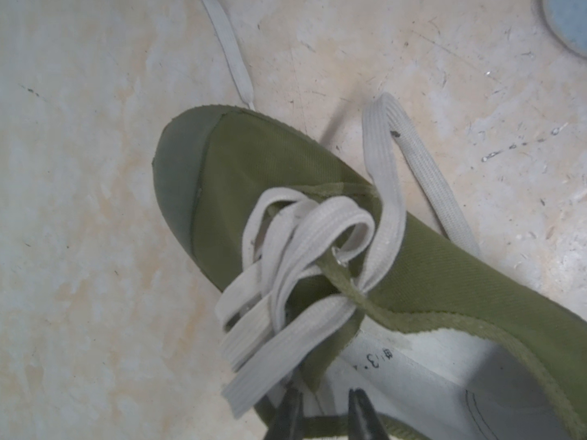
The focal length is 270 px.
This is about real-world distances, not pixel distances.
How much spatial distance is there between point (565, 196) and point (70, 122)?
1.080 ft

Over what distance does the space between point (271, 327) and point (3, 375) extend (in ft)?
1.28

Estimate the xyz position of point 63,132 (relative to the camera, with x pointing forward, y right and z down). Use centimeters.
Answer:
(23.9, -18.0, -6.3)

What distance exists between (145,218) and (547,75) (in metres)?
0.26

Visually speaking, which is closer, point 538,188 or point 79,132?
point 538,188

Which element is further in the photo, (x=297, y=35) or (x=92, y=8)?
(x=92, y=8)

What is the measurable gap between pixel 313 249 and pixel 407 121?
10.0cm

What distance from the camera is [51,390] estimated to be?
28.3 cm

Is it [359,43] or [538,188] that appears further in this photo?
[359,43]

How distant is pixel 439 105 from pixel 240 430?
0.816 ft

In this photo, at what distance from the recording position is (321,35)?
161 millimetres

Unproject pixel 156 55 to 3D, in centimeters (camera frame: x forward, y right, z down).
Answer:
(20.1, -9.1, -10.2)

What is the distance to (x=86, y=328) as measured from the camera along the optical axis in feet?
0.84

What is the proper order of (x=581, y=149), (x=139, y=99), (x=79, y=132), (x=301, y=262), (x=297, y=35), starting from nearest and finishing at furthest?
(x=301, y=262) < (x=581, y=149) < (x=297, y=35) < (x=139, y=99) < (x=79, y=132)

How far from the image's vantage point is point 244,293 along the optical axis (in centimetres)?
9.9

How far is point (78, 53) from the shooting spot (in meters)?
0.23

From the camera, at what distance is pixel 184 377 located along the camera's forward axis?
220 millimetres

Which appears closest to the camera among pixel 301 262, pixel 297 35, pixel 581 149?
pixel 301 262

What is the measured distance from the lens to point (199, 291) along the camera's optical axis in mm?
206

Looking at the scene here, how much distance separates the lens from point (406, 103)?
147 millimetres

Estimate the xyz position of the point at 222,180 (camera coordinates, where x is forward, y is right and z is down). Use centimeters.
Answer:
(13.6, -3.3, -1.7)

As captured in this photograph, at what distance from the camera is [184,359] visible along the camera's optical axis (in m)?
0.22

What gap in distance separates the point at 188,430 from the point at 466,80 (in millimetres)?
302
